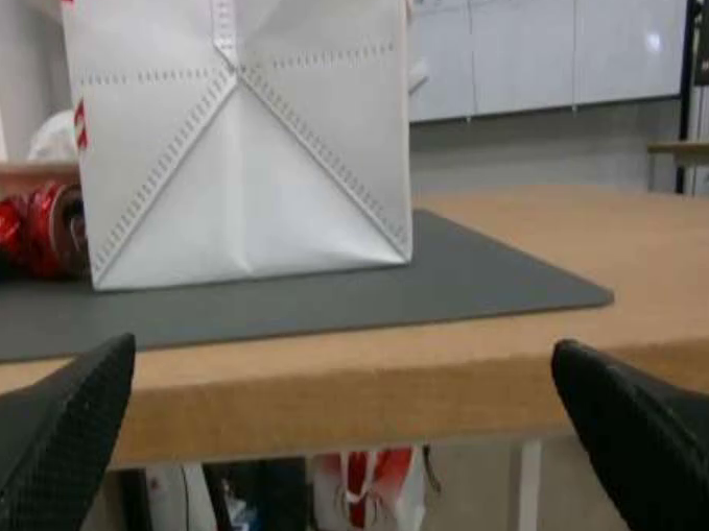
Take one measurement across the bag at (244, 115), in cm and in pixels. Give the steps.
Physical size ≈ 19.3 cm
Edges: (75, 120), (406, 111)
Size in pixels = √((406 - 75)² + (120 - 111)²) = 331 px
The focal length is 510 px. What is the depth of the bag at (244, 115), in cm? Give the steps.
Distance = focal length × physical size / size in pixels = 510 × 19.3 / 331 = 29.7 cm
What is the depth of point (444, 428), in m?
0.181
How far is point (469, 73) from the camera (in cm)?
249.5
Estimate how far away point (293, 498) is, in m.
1.493
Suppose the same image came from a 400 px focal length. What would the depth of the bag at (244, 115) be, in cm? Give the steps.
Distance = focal length × physical size / size in pixels = 400 × 19.3 / 331 = 23.3 cm
